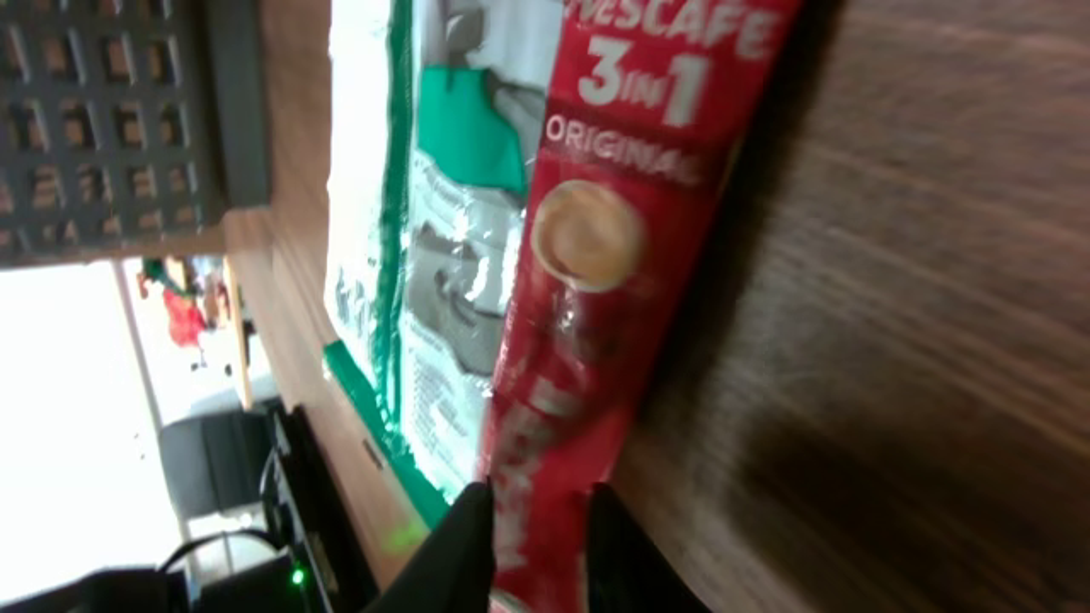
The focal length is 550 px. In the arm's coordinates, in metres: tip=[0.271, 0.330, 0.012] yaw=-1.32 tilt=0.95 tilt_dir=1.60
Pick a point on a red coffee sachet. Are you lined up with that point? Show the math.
Red coffee sachet: at (588, 239)
Spot straight below the gripper: (638, 465)
Offset right in the image ≈ 0.005 m (as if seen from straight overhead; perspective puts the point's pixel left of the landing spot)
Offset up in the image ≈ 0.046 m
Image right, in the arm's axes = (cos(yaw), sin(yaw)) = (cos(-1.32), sin(-1.32)) = (0.248, -0.969)
Image up, in the arm's axes = (-sin(yaw), cos(yaw)) = (0.969, 0.248)
Move = offset right · image right + offset up · image up = 0.005 · (0.248, -0.969) + 0.046 · (0.969, 0.248) = (0.046, 0.007) m
Goal = tip + move = (0.271, 0.330) + (0.046, 0.007) = (0.317, 0.337) m
Length of the move = √(0.046² + 0.007²) = 0.047 m
Lined up (within 0.02 m)? 0.047 ≥ 0.02, so no
